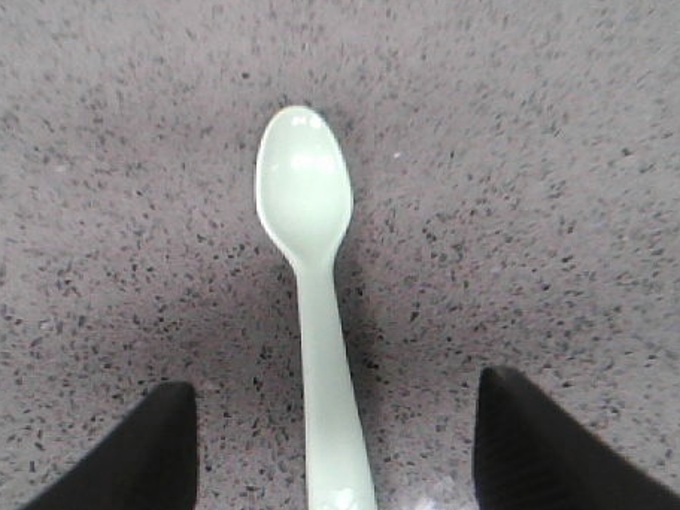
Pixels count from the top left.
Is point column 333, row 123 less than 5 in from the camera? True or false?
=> False
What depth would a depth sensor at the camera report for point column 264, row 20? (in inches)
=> 10.7 in.
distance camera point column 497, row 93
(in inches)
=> About 10.8 in from the camera.
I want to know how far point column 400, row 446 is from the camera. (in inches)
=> I'd say 9.9 in.
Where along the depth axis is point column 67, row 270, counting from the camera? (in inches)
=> 10.0 in from the camera.
